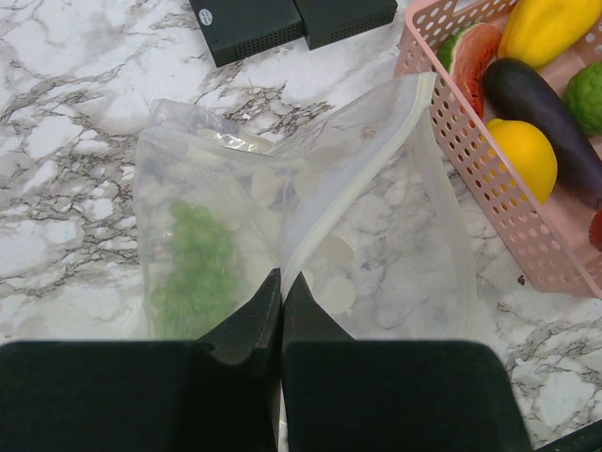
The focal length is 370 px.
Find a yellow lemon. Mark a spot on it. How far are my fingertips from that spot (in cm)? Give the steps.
Where the fingertips would meet: pixel (287, 277), depth ≈ 14.9 cm
Yellow lemon: pixel (517, 155), depth ≈ 31.4 cm
Ahead = object depth − fingertip depth = 31.4 − 14.9 = 16.5 cm
Right of the fingertips ≈ 19.0 cm
Down from the fingertips ≈ -8.3 cm
Total distance = √(ahead² + right² + down²) = √(16.5² + 19.0² + (-8.3)²) = 26.5 cm
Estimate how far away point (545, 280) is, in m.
0.33
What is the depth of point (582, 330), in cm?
34.9
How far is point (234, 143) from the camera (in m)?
0.38
